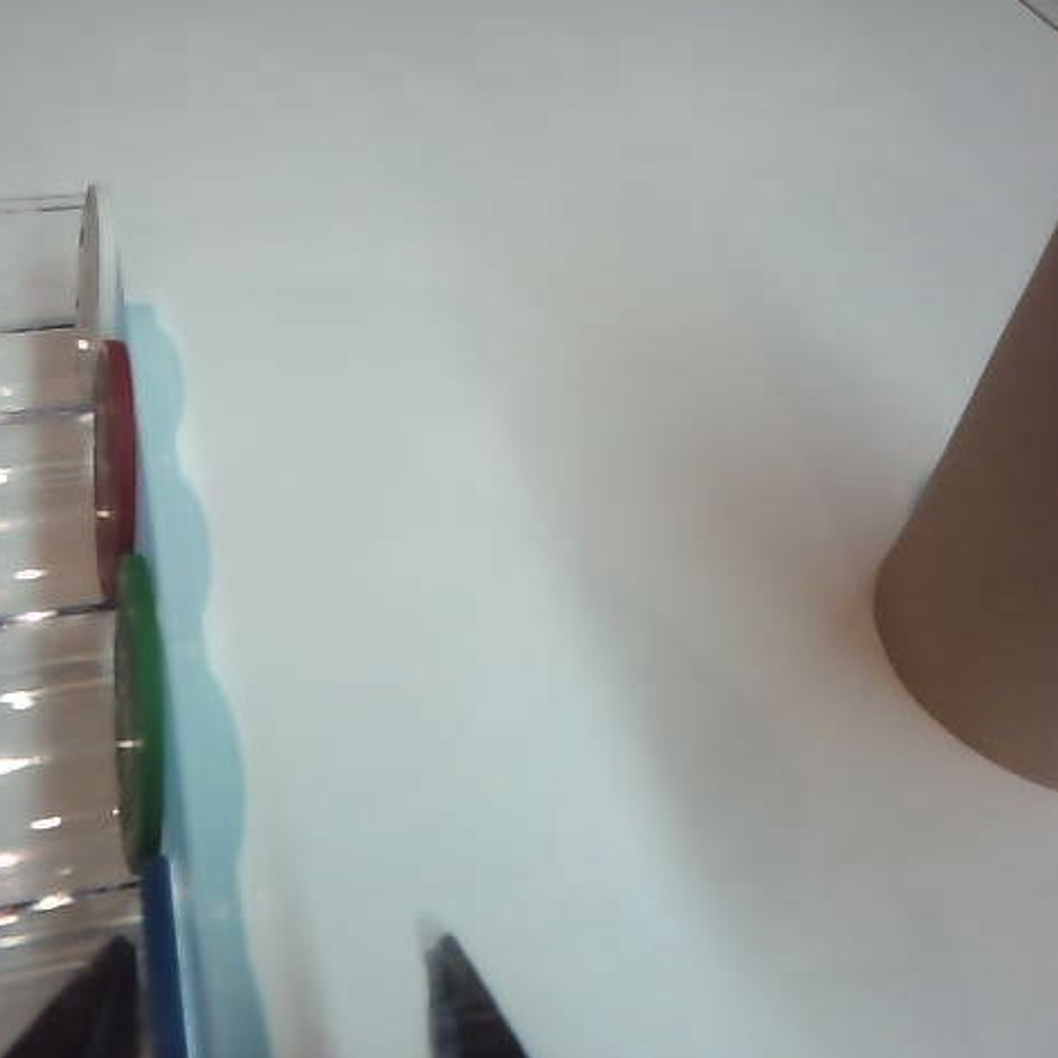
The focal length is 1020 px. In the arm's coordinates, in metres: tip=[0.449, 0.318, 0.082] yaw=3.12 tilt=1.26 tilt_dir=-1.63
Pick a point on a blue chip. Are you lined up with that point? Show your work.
Blue chip: pixel (160, 969)
Where the gripper would land if it went straight down: (268, 1041)
Offset right in the image ≈ -0.011 m
Offset up in the image ≈ -0.002 m
Image right, in the arm's axes = (cos(yaw), sin(yaw)) = (cos(3.12), sin(3.12)) = (-1.000, 0.022)
Image up, in the arm's axes = (-sin(yaw), cos(yaw)) = (-0.022, -1.000)
Move = offset right × image right + offset up × image up = -0.011 × (-1.000, 0.022) + (-0.002) × (-0.022, -1.000) = (0.011, 0.002) m
New position = tip + move = (0.449, 0.318) + (0.011, 0.002) = (0.460, 0.320) m
Length of the move = √(0.011² + 0.002²) = 0.011 m
Lined up (within 0.02 m)? 0.011 < 0.02, so yes
